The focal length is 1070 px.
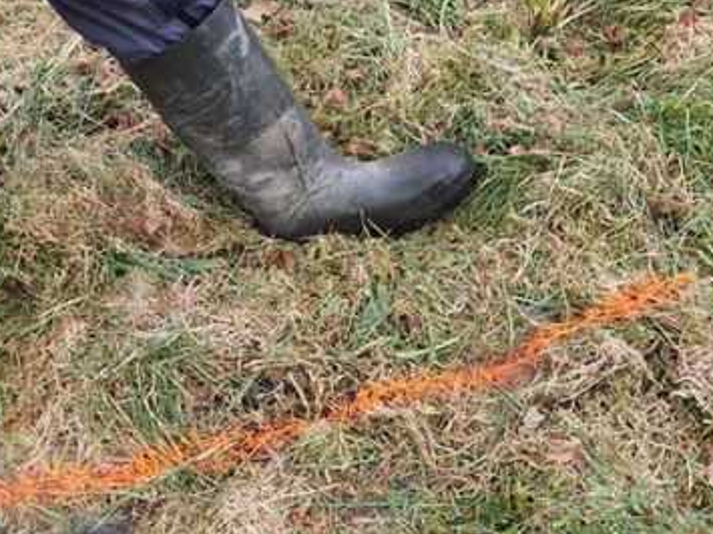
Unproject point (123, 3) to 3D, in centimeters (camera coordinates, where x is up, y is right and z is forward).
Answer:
(54, -48, 219)

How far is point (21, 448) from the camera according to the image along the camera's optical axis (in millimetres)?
2376

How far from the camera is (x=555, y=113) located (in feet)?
9.99

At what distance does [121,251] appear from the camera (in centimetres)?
272

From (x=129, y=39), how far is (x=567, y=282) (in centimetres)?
120

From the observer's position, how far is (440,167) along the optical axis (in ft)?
9.25

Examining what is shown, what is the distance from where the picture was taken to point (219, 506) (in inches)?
89.7

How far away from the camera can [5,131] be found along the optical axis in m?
2.98

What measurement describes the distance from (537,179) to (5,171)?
1440 mm

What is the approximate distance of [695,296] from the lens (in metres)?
2.64

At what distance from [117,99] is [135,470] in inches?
48.0

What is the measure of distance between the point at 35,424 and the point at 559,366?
4.00ft

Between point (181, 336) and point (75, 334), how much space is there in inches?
10.2

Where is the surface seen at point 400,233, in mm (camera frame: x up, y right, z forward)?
(88, 115, 2901)

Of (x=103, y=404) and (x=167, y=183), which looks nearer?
(x=103, y=404)

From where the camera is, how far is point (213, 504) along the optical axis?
2.29 metres

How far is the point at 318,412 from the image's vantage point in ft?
8.12

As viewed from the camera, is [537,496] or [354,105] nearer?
[537,496]

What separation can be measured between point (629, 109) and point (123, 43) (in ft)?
4.91

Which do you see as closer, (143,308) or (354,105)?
(143,308)

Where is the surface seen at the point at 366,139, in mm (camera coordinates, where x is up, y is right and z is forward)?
(358, 25, 3055)
